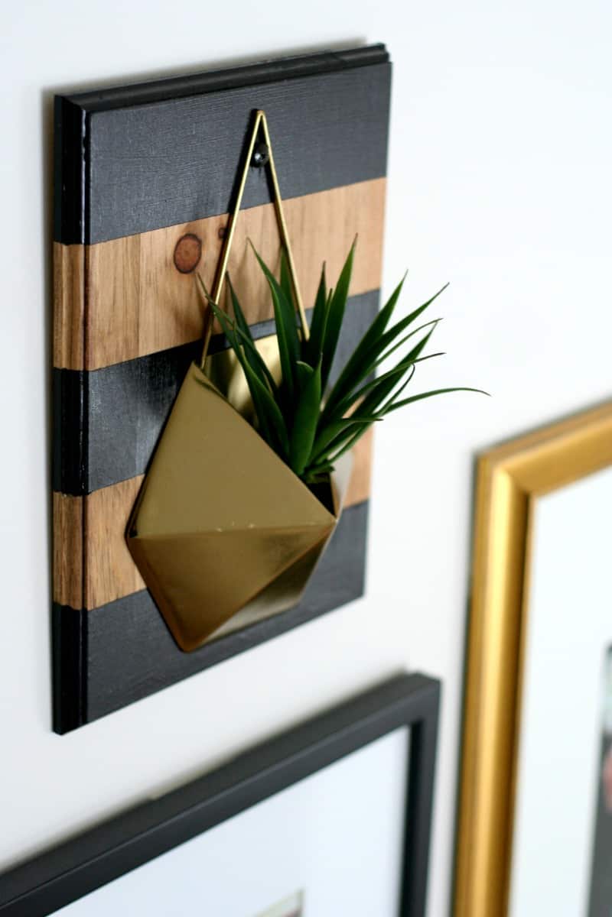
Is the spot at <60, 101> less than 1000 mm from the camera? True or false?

True.

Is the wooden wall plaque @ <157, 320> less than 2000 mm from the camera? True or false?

True.

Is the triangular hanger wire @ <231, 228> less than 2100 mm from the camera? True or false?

True.

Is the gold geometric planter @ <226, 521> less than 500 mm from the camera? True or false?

False.

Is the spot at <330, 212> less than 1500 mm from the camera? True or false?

True.

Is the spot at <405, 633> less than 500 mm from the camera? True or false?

False.

